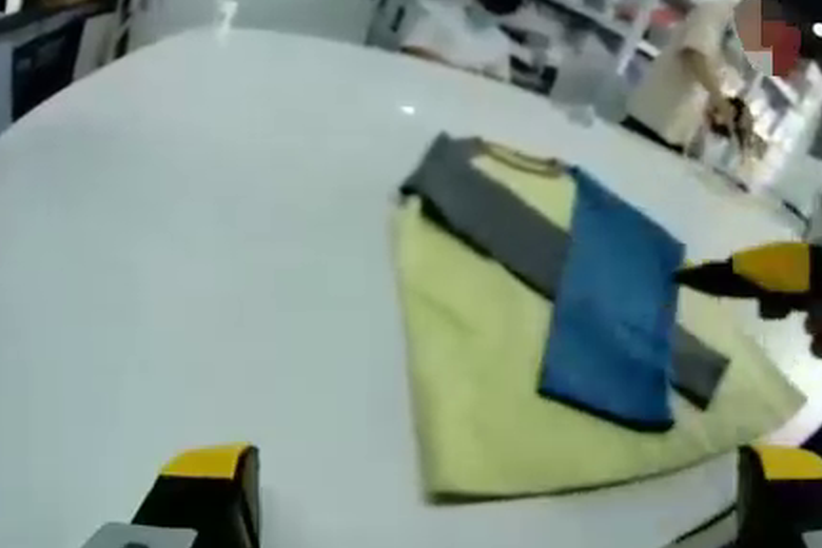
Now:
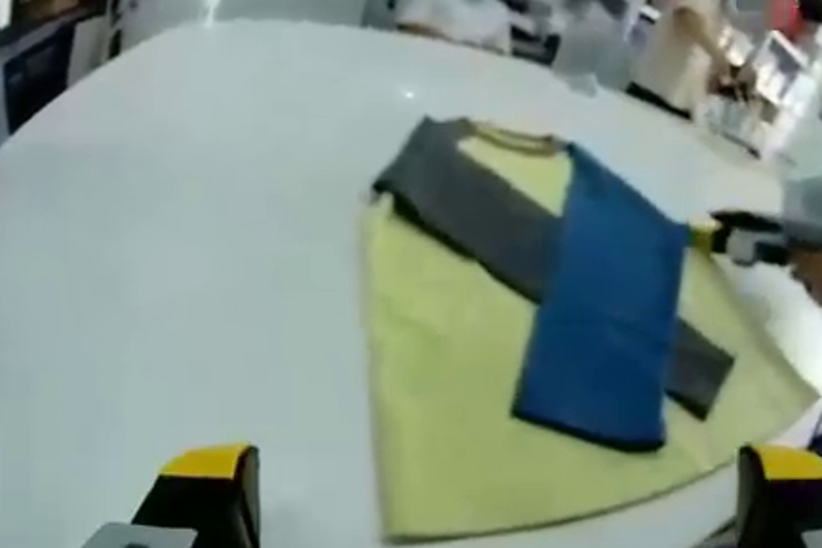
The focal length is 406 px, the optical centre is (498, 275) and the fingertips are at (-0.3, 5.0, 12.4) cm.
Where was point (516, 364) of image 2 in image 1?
[537, 350]
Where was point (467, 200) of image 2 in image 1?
[484, 209]
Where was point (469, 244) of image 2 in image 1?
[489, 246]
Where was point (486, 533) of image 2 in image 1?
[517, 496]
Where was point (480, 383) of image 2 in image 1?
[506, 364]
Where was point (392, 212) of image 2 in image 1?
[421, 213]
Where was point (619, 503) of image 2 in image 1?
[634, 476]
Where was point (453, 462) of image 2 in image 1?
[486, 431]
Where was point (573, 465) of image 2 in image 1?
[591, 440]
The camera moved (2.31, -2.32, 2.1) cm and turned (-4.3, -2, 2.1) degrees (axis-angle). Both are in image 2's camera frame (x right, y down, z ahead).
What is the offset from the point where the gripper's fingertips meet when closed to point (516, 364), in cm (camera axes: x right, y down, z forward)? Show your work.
Same point in image 1: (537, 350)
Lens distortion: small
Without the rotation = (537, 350) rotated by (4.3, 2, -2.1) degrees = (553, 317)
Parallax in y = 317 - 364 = -47 px
Pixels from centre = 317 - 275 = 42 px
Depth = (focal length * move down - pixels from centre * move ahead) / parallax = (406 * (-2.32) - 42 * 2.1) / (-47) = (-941.92 - 88.2) / (-47) = -1030.12 / (-47) = 21.9 cm
Right of the camera = (x - centre x) * depth / focal length = (516 - 498) * 21.9 / 406 = 1.0 cm
Down from the camera = (y - centre y) * depth / focal length = (364 - 275) * 21.9 / 406 = 4.8 cm
Offset = (right, down, depth) - fingertips = (1.0, 4.8, 21.9) - (-0.3, 5.0, 12.4) = (1.3, -0.2, 9.5) cm
Would the fingertips close on that exact spot? no
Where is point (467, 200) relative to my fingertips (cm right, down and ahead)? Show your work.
Same point in image 1: (484, 209)
Lens distortion: small
Without the rotation = (484, 209) rotated by (4.3, 2, -2.1) degrees = (495, 178)
Parallax in x = 495 - 467 = 28 px
Pixels from centre = 495 - 498 = -3 px
Depth = (focal length * move right - pixels from centre * move ahead) / parallax = (406 * 2.31 - (-3) * 2.1) / 28 = (937.86 - (-6.3)) / 28 = 944.16 / 28 = 33.7 cm
Right of the camera = (x - centre x) * depth / focal length = (467 - 498) * 33.7 / 406 = -2.6 cm
Down from the camera = (y - centre y) * depth / focal length = (200 - 275) * 33.7 / 406 = -6.2 cm
Offset = (right, down, depth) - fingertips = (-2.6, -6.2, 33.7) - (-0.3, 5.0, 12.4) = (-2.3, -11.2, 21.3) cm
Would the fingertips close on that exact spot? no
